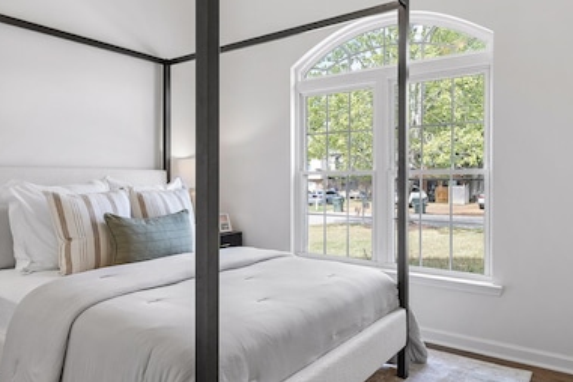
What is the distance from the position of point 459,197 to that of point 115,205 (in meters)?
2.36

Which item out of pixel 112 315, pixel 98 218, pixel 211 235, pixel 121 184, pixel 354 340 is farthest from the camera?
pixel 121 184

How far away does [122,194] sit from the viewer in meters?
2.91

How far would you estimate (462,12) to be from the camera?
10.3 ft

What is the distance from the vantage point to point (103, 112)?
11.9ft

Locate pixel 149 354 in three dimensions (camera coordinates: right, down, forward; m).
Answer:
(-0.45, 0.53, 1.53)

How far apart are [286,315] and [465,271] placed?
197 cm

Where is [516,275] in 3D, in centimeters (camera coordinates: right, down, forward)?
(148, 54, 305)

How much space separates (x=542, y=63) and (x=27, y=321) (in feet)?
10.2

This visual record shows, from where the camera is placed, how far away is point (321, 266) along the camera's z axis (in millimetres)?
2647

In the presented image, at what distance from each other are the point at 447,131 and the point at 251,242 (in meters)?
1.97

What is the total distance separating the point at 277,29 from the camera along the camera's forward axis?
4.05 meters

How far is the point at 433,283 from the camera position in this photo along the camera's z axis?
11.0ft

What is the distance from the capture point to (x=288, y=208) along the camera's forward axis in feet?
13.5

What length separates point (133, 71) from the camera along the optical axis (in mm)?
3849

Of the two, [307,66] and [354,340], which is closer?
[354,340]

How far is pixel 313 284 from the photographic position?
2.27 metres

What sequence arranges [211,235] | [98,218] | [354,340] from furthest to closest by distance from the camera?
[98,218], [354,340], [211,235]

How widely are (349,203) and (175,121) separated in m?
1.75

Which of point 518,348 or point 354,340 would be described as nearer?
point 354,340

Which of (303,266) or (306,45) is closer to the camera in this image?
(303,266)

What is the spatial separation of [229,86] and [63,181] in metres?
1.81

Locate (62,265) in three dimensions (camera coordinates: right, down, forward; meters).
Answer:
(-1.19, 0.39, 2.47)
